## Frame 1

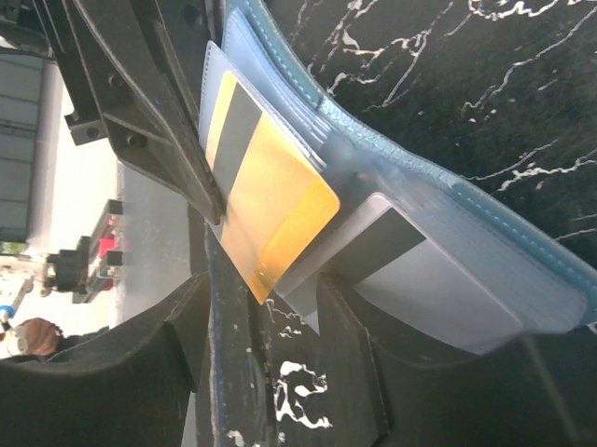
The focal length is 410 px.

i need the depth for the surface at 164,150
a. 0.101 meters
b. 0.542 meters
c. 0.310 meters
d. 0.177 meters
d. 0.177 meters
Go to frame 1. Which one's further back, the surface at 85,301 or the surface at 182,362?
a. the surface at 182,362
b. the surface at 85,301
b. the surface at 85,301
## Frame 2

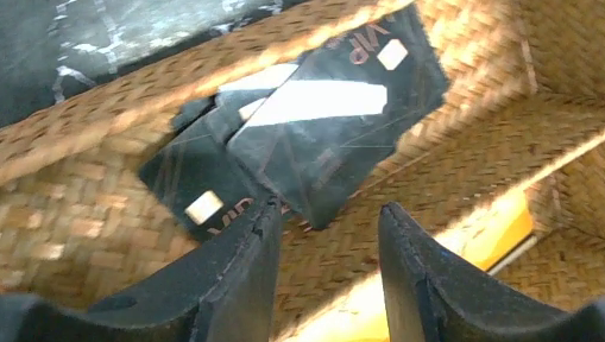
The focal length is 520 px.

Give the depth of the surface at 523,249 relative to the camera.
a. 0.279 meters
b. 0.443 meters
a. 0.279 meters
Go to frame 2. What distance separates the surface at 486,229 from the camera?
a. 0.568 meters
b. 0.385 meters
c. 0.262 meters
c. 0.262 meters
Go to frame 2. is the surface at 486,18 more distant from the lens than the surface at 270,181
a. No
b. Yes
b. Yes
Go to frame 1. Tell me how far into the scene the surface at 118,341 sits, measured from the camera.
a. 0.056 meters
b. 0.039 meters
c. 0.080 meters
c. 0.080 meters
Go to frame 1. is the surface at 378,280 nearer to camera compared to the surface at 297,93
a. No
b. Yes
a. No
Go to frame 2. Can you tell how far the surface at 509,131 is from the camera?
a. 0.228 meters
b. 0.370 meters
a. 0.228 meters
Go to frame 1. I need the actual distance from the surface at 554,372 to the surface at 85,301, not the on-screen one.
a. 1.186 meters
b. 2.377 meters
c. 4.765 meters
a. 1.186 meters
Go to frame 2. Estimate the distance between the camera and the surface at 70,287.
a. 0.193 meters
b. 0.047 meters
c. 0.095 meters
a. 0.193 meters
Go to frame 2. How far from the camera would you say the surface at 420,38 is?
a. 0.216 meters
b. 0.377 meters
a. 0.216 meters
